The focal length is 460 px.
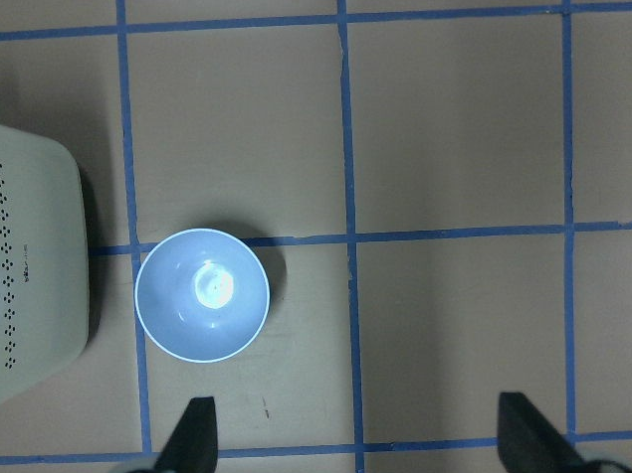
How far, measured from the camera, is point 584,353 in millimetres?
514

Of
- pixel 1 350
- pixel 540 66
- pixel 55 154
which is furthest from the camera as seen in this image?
pixel 540 66

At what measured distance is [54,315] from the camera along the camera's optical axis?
0.441 meters

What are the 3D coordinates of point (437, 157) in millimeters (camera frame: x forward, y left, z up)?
(506, -133, 87)

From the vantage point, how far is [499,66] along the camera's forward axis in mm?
502

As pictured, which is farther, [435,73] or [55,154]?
[435,73]

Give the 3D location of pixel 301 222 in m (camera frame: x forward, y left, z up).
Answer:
(0.512, 0.017, 0.016)

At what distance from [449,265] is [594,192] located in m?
0.178

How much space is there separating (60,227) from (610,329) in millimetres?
593

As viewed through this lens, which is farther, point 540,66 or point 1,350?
point 540,66

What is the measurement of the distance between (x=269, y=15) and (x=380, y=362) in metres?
0.401

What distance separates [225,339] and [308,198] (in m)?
0.176

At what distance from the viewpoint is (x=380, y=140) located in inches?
19.93

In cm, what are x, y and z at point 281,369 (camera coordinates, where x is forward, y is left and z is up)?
(51.9, 3.9, -15.0)

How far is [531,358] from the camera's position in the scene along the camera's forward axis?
0.515 m

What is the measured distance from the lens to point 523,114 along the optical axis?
1.651ft

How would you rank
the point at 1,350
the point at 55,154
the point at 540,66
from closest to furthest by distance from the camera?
the point at 1,350
the point at 55,154
the point at 540,66

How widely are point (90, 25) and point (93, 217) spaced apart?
20.9cm

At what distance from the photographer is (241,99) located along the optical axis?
0.506 m

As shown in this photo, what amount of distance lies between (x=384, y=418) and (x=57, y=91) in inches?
20.22

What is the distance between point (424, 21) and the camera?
0.500m

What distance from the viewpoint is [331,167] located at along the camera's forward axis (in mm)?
508
